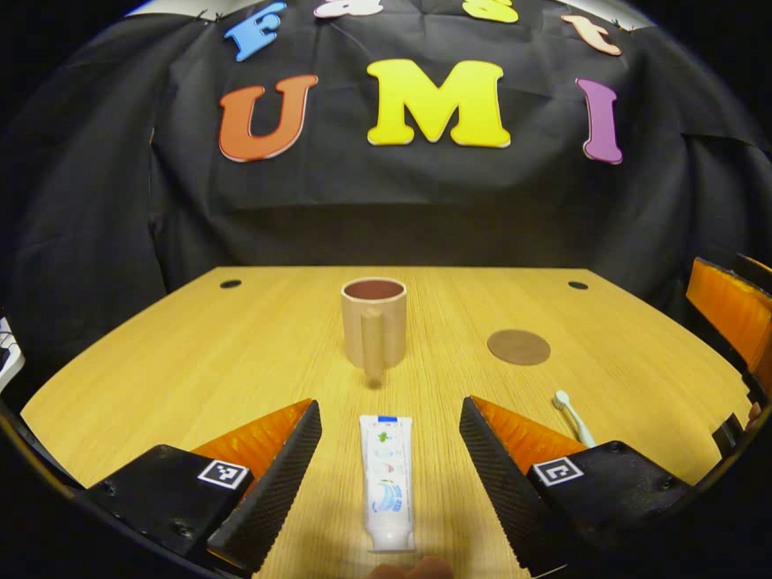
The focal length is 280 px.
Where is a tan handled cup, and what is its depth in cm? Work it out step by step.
Location: (382, 313)
Opposite edges: (344, 330), (405, 330)
Apparent size = 405 - 344 = 61 px
Actual size ≈ 6.5 cm
Distance = focal length × actual size / apparent size = 280 × 6.5 / 61 = 29.8 cm
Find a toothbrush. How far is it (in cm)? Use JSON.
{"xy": [559, 397], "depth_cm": 22.1}
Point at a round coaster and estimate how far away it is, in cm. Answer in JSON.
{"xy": [515, 346], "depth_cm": 32.7}
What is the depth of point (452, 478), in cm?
16.4
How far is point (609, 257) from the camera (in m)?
0.607
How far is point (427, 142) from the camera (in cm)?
54.3
